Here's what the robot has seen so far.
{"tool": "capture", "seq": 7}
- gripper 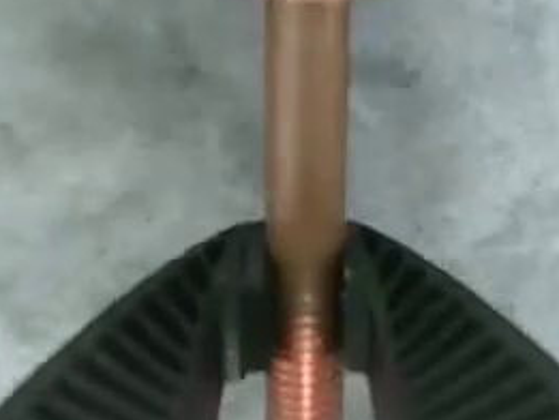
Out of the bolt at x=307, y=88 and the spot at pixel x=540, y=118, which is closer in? the bolt at x=307, y=88
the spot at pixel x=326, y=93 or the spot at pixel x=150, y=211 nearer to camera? the spot at pixel x=326, y=93
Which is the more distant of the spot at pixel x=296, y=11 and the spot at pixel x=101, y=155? the spot at pixel x=101, y=155
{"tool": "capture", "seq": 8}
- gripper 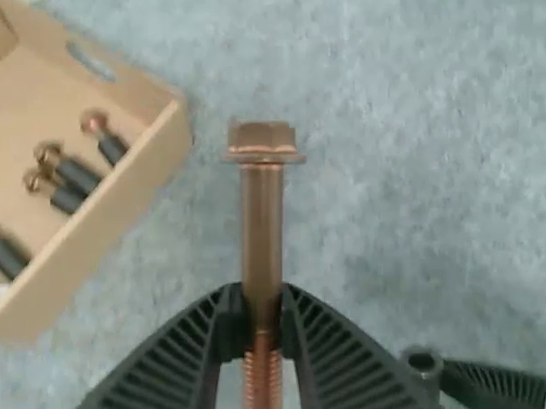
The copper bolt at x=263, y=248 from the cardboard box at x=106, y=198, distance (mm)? 215 mm
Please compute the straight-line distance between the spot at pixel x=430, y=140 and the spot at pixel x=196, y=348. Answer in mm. 341 mm
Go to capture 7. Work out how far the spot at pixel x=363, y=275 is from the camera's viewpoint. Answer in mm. 117 mm
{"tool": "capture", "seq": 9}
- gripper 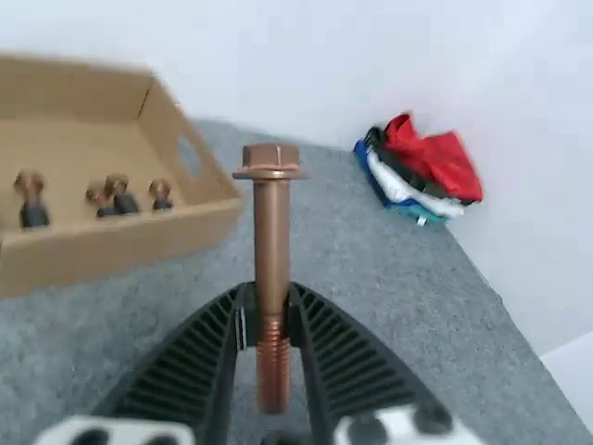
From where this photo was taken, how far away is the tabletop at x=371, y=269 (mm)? 534 mm
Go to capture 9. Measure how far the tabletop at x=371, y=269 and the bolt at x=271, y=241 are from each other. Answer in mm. 433 mm
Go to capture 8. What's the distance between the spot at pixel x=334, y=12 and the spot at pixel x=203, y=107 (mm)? 152 mm
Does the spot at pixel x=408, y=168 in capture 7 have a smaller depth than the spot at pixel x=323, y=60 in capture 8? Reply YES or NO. YES
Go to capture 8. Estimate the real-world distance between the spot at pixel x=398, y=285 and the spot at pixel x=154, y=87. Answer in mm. 223 mm
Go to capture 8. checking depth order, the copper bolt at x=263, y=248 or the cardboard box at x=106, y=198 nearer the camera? the copper bolt
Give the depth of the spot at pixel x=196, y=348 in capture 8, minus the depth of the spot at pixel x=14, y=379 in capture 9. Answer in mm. -151 mm
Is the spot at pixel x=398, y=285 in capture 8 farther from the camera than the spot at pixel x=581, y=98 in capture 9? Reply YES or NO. NO
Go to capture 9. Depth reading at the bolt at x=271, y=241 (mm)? 117 mm
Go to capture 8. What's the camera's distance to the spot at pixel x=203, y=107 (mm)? 403 mm
